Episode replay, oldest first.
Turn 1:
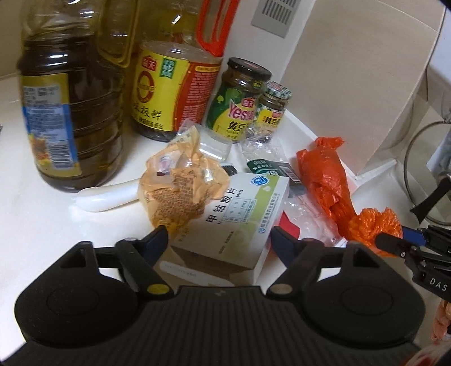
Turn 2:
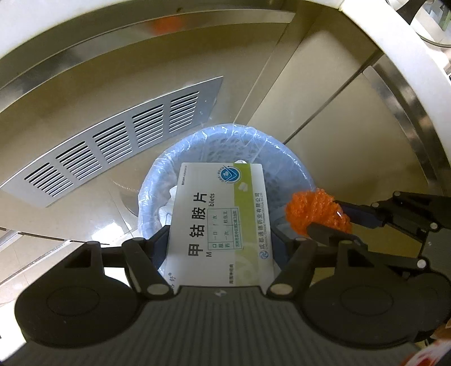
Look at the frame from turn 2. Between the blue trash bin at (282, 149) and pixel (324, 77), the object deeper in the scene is the blue trash bin at (282, 149).
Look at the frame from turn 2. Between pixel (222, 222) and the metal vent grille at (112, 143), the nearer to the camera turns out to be pixel (222, 222).
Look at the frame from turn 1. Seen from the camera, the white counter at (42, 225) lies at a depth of 143 millimeters.
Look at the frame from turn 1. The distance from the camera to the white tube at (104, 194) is 176 millimeters.
